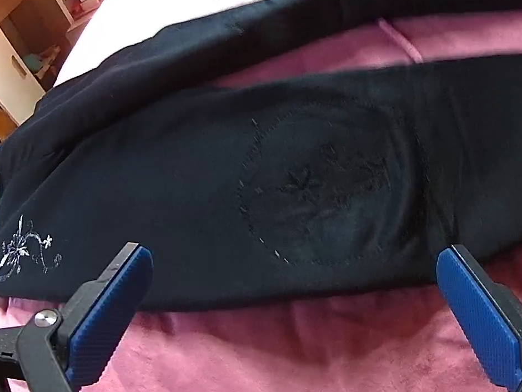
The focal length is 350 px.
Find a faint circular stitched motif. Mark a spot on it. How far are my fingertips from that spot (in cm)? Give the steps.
Where the fingertips would meet: pixel (295, 241), depth: about 12.9 cm
Faint circular stitched motif: pixel (329, 177), depth: about 26.2 cm
Forward = object depth - fingertip depth = 26.2 - 12.9 = 13.3 cm
Right of the fingertips: about 2.7 cm
Down from the fingertips: about -1.3 cm
Straight-line distance = sqrt(forward^2 + right^2 + down^2) = sqrt(13.3^2 + 2.7^2 + (-1.3)^2) = 13.6 cm
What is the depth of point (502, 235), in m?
0.194
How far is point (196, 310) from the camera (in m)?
0.226
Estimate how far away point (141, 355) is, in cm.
20.9
